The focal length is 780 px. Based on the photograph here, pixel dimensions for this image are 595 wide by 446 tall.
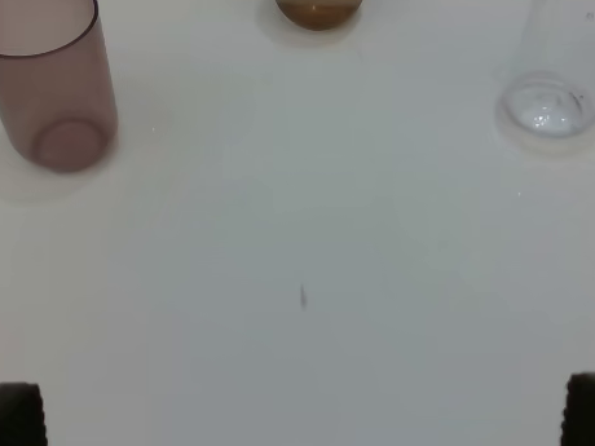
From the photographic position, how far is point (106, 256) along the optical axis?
0.399 metres

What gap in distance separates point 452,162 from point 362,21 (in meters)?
0.134

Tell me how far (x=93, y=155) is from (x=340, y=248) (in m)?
0.146

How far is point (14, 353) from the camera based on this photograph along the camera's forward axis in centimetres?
36.4

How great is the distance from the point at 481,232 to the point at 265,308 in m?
0.122

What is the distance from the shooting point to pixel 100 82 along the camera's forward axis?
0.397 metres

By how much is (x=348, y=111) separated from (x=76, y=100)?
162mm

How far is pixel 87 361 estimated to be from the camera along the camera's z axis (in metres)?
0.362

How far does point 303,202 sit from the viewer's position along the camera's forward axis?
16.73 inches

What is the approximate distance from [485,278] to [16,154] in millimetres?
265

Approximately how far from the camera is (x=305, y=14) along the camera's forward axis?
504 mm

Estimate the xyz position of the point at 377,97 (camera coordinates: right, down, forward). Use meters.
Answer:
(0.048, -0.076, 0.479)

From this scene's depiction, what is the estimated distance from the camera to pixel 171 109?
18.41 inches

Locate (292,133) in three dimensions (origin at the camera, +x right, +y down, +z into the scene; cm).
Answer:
(-0.3, -5.2, 45.7)

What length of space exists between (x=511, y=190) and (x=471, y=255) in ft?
0.171

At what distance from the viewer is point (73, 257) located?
1.307ft

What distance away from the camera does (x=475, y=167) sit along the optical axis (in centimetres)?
44.4

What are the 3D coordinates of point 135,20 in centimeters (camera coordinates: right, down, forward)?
(-10.8, -13.5, 51.9)
